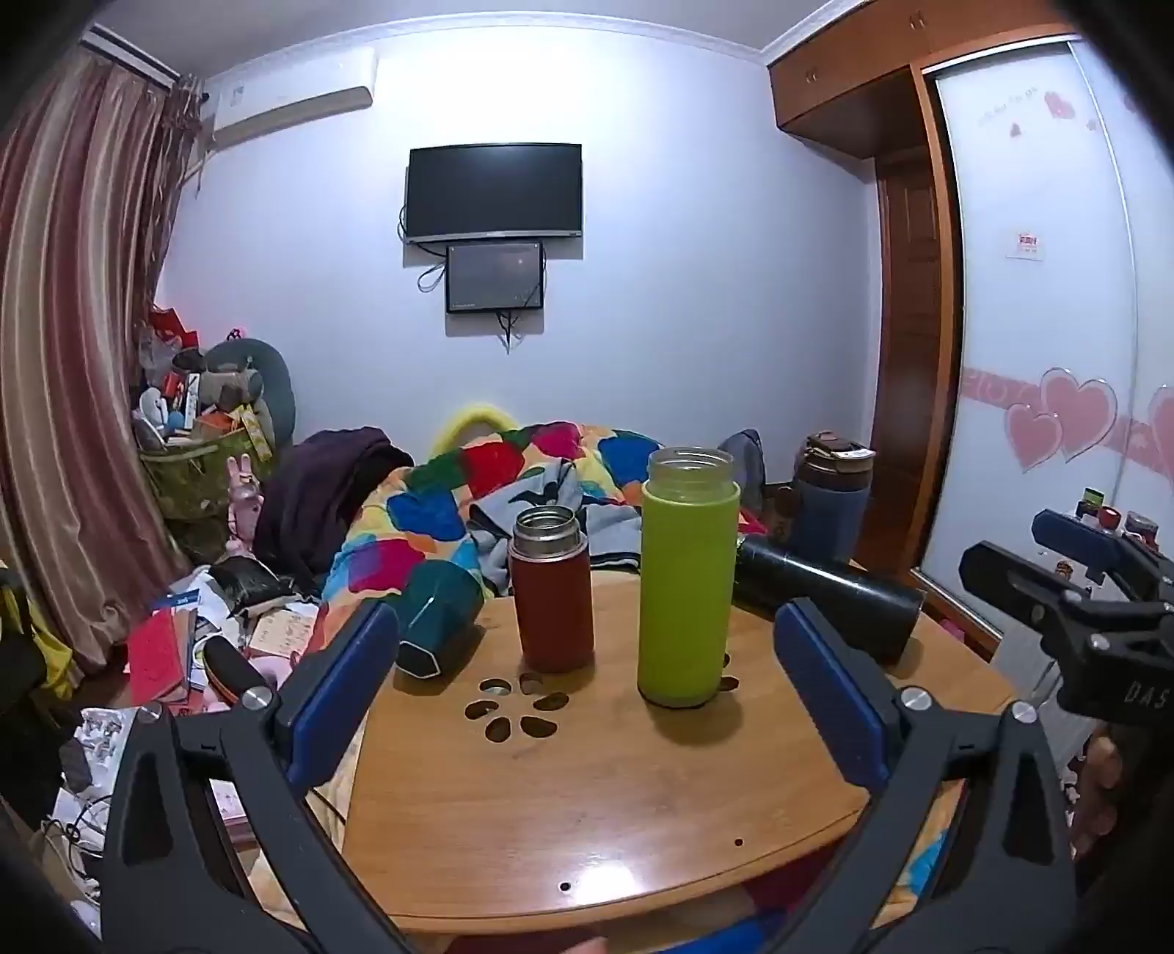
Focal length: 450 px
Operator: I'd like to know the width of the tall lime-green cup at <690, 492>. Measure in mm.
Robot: 59 millimeters
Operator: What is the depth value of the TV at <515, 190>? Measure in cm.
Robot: 160.4 centimeters
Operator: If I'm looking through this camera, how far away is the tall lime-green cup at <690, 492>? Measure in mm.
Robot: 254 millimeters
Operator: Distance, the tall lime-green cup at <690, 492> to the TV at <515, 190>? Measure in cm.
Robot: 184.3 centimeters
